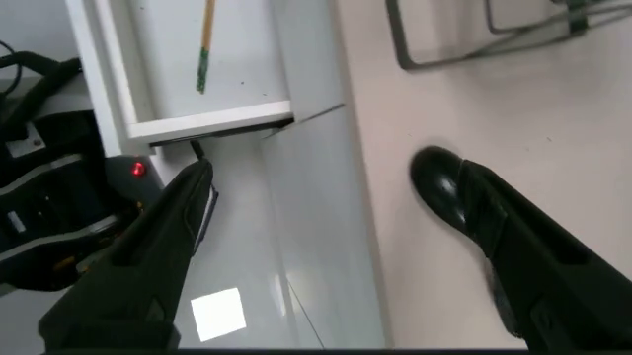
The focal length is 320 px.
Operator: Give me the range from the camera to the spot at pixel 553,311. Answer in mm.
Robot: about 74 mm
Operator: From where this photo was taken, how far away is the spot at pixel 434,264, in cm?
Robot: about 21.9 cm
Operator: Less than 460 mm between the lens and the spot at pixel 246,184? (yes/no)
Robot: no
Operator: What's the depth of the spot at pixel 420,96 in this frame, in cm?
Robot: about 20.6 cm
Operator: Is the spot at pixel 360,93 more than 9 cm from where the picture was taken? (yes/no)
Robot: yes
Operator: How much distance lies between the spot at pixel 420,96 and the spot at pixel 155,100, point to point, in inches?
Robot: about 19.0 in
